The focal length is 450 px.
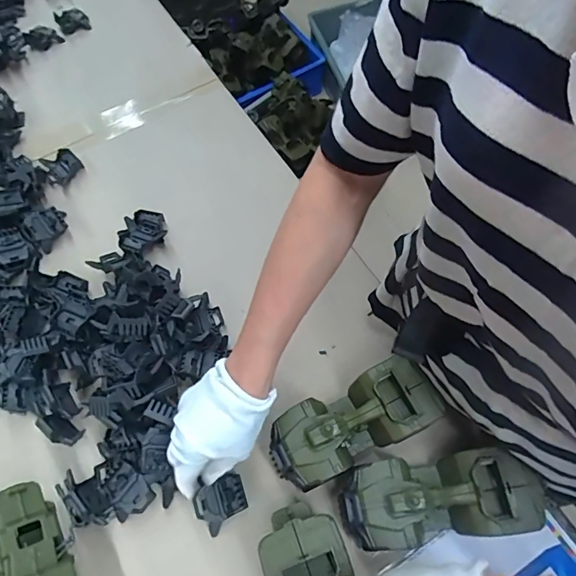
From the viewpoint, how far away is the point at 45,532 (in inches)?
17.36

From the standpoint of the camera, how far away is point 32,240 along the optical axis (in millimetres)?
624

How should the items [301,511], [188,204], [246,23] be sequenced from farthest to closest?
[246,23] → [188,204] → [301,511]

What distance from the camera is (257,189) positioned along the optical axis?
0.95m

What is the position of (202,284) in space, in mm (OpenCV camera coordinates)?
(-173, -7, 909)

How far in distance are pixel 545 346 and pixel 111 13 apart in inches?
38.27

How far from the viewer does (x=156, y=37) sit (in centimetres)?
94.4

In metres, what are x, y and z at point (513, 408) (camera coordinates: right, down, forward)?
(0.188, 0.101, 0.380)

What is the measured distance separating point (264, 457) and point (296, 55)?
137.9 centimetres

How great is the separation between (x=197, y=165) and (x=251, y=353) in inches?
21.12

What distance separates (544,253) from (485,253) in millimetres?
39

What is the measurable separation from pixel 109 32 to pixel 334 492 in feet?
2.99

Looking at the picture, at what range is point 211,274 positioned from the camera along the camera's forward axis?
0.92 m

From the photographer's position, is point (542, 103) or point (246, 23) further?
point (246, 23)

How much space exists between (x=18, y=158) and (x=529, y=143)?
73.2 centimetres

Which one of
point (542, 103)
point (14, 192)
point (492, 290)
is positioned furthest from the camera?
point (14, 192)

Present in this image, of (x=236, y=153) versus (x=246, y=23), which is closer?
(x=236, y=153)

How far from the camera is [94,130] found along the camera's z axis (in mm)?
730

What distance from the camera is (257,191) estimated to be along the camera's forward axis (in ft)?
3.12

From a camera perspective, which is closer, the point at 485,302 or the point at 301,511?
the point at 485,302

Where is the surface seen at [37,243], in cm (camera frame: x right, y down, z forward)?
(-34.9, -6.2, 62.6)

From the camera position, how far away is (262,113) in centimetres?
135.8

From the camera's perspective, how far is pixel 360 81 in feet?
1.07
